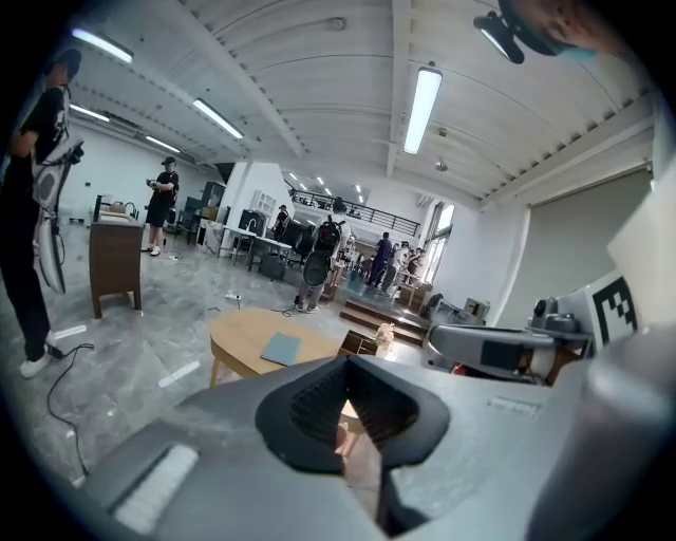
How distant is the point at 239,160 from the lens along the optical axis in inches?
128.86

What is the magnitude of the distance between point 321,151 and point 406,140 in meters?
1.979

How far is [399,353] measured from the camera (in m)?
1.874

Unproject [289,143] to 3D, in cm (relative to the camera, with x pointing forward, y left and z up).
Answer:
(235.7, 98.9, 245.2)

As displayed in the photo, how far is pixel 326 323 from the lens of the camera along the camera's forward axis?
2.087 meters

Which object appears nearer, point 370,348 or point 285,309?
point 370,348

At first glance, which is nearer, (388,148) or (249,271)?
(388,148)

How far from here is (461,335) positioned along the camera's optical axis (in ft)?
0.353

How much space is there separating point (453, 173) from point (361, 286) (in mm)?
3102

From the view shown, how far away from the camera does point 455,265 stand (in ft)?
9.421

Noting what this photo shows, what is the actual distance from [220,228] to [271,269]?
5.886 feet

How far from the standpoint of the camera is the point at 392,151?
192.8 centimetres

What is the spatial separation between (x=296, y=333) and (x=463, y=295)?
272.2cm

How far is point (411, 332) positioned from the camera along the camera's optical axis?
2.438 meters

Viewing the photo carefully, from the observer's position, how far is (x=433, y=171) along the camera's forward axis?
2180 millimetres

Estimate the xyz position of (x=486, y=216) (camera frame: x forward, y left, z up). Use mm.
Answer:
(2136, -2488, 1049)

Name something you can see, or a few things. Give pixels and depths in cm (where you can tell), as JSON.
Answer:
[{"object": "coffee table", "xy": [248, 330], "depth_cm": 73.5}, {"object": "dark cabinet", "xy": [113, 264]}]

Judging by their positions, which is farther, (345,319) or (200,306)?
(345,319)
